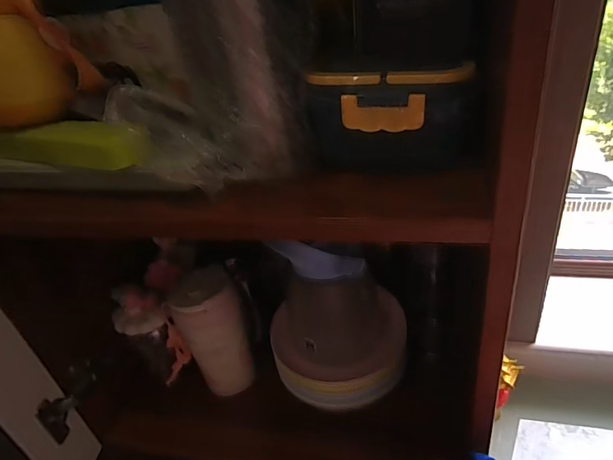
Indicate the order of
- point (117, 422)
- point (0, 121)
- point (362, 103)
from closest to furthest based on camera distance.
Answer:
point (362, 103) → point (0, 121) → point (117, 422)

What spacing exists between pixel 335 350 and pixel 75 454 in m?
0.347

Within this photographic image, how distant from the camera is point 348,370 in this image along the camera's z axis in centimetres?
48.7

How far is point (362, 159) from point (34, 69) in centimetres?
29.3

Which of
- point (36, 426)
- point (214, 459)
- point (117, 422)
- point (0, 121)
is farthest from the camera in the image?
point (214, 459)

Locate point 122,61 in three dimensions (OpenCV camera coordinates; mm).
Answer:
(-170, -157, 390)

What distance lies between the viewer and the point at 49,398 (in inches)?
19.24

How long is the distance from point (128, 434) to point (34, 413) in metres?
0.162

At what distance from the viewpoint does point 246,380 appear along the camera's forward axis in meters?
0.574

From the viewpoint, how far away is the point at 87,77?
36.2 centimetres

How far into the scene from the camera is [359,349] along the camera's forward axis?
1.586ft

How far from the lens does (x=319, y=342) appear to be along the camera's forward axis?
0.492 metres

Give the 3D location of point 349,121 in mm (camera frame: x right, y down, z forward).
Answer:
(33, -80, 296)

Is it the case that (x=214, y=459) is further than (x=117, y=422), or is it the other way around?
(x=214, y=459)

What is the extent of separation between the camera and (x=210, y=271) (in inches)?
21.33

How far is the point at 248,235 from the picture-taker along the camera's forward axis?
14.55 inches

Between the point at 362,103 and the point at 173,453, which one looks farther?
the point at 173,453

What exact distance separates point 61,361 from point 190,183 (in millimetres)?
344

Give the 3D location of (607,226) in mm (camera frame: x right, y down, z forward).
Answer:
(915, -12, 1167)

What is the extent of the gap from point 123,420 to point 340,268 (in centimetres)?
40.8

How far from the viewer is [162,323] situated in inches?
22.13

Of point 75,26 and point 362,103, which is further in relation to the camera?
point 75,26

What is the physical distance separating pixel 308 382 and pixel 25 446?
0.310 metres
